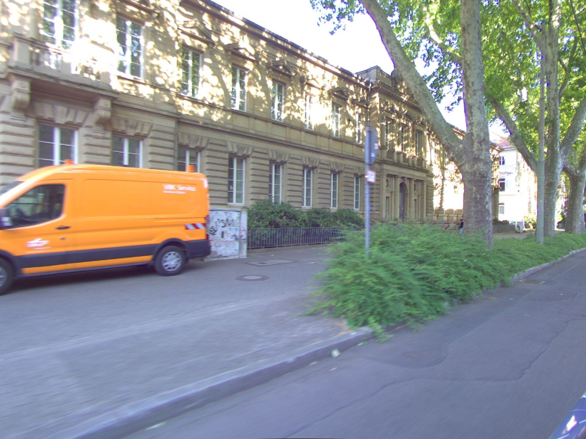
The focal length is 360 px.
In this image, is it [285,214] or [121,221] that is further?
[285,214]

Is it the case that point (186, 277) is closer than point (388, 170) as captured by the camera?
Yes

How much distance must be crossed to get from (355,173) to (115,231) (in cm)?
1873

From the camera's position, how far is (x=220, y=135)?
648 inches

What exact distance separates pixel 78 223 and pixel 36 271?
1079 millimetres

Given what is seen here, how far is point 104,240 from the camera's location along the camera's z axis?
7.63 m

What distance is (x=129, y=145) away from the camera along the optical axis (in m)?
16.1

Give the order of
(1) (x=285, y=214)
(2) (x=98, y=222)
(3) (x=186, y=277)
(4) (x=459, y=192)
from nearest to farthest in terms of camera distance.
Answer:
(2) (x=98, y=222)
(3) (x=186, y=277)
(1) (x=285, y=214)
(4) (x=459, y=192)

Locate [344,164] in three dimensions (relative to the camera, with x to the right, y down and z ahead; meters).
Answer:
(3.30, -3.35, 23.02)

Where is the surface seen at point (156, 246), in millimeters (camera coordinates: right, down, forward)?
(-3098, 581, 8355)

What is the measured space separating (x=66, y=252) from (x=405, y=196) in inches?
987

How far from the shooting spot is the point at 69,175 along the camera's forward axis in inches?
283

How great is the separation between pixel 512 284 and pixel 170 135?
40.7 feet

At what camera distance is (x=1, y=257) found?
6.45 m

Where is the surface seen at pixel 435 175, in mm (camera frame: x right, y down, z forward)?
(13039, -3891, 32836)

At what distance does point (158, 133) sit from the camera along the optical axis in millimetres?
13867

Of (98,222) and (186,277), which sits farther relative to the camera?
(186,277)

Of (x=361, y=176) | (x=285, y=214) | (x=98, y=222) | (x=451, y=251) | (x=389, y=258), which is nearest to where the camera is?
(x=389, y=258)

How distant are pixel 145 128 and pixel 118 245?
23.5 ft

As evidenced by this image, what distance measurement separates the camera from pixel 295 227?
1676 cm

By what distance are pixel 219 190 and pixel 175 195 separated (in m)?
7.89

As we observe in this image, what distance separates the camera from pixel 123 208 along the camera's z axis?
7.87m

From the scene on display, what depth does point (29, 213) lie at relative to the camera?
6785 mm
